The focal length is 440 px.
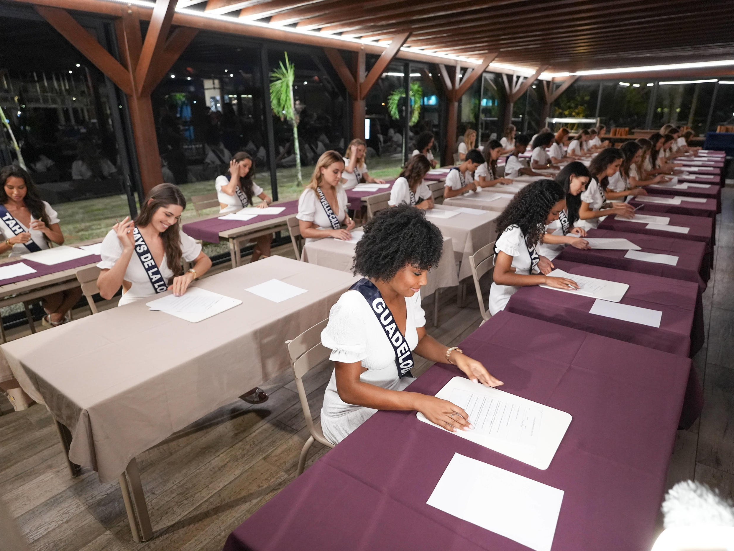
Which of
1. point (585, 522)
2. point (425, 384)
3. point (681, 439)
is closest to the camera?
point (585, 522)

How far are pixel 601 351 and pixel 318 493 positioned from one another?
121cm

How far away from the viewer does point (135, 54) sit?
3951 millimetres

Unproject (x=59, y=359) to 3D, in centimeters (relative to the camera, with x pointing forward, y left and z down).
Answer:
(175, 120, 33)

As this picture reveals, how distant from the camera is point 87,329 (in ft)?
6.56

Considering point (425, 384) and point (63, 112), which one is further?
point (63, 112)

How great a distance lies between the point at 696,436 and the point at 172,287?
9.70 ft

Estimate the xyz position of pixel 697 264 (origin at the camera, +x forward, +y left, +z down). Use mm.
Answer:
(2618, -2006, -66)

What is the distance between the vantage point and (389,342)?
1.57m

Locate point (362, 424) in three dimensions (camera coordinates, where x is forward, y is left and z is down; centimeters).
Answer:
(128, 1, 43)

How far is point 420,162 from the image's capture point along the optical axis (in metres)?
4.23

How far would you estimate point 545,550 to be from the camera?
2.96 feet

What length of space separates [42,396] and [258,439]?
1.07 metres

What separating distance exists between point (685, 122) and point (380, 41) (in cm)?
1038

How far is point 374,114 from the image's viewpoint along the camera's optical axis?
767cm

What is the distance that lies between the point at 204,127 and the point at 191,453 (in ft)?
13.3

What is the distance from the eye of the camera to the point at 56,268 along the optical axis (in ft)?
9.37

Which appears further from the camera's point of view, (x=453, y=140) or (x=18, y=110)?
(x=453, y=140)

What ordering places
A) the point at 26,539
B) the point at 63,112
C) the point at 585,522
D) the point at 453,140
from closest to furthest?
the point at 26,539 < the point at 585,522 < the point at 63,112 < the point at 453,140

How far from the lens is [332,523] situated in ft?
3.18

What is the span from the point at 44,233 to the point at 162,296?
5.77ft

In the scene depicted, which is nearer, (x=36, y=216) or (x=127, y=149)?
(x=36, y=216)

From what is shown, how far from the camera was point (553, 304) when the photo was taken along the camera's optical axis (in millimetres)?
2130
